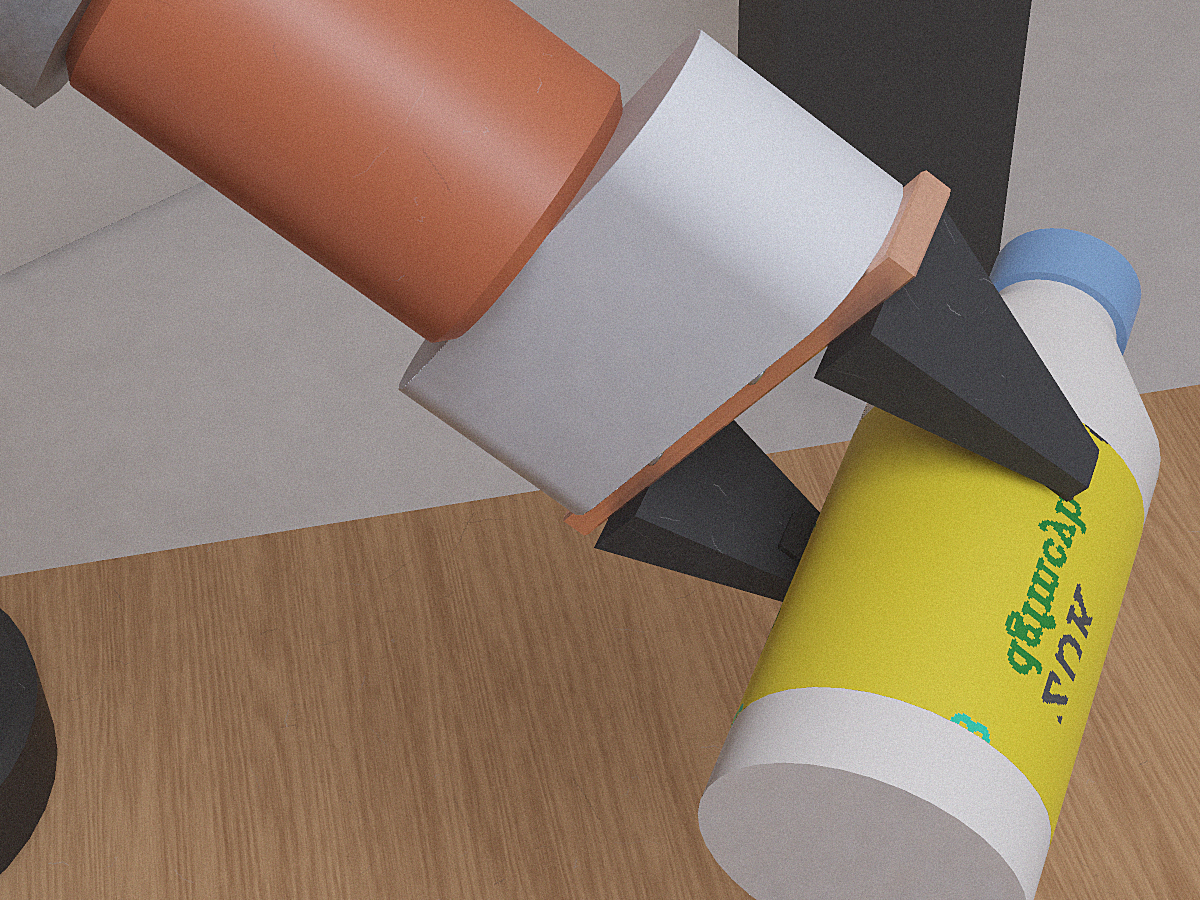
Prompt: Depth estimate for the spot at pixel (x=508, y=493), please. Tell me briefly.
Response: Maybe 1696 mm.

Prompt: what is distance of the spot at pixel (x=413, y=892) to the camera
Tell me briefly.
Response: Roughly 557 mm from the viewpoint.

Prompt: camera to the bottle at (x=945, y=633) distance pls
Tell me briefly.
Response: Estimated at 338 mm.

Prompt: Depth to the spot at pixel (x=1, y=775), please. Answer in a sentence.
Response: The spot at pixel (x=1, y=775) sits about 549 mm away.

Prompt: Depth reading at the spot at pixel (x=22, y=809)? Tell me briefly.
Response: 561 mm from the camera.

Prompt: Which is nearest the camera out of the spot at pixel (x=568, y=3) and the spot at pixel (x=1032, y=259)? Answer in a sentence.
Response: The spot at pixel (x=1032, y=259) is closer.

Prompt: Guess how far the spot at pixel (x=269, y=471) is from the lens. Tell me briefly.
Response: Estimated at 1723 mm.

